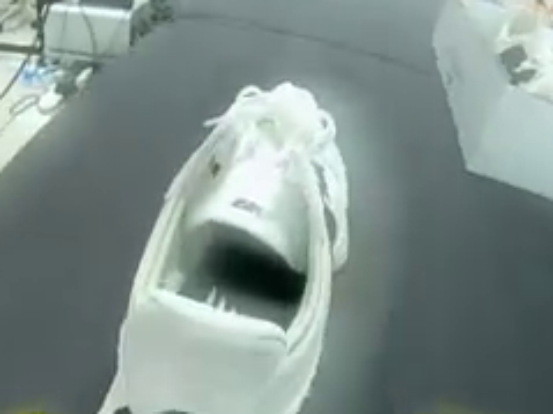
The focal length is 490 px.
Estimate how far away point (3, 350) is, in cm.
24.8
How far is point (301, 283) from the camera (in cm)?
23.6
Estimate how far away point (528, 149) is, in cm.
39.3
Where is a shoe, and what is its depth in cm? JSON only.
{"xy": [246, 246], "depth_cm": 23.2}
